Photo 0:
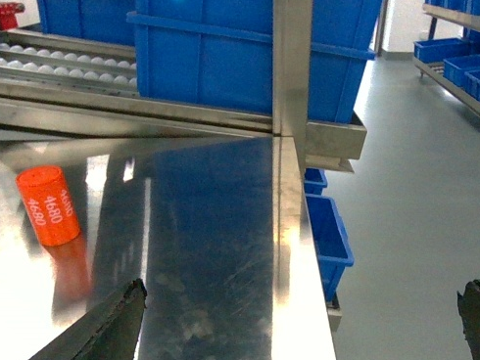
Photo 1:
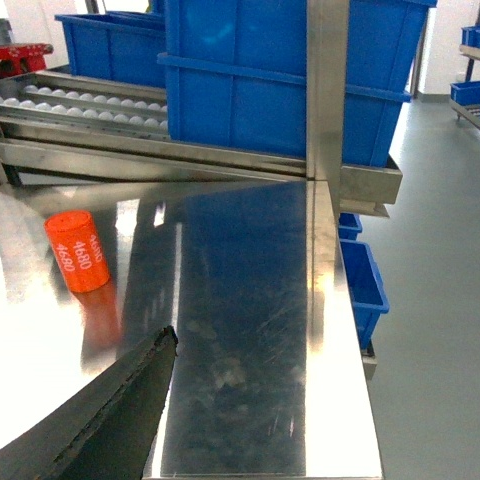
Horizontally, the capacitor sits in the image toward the left.
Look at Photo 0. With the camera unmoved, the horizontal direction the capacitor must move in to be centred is right.
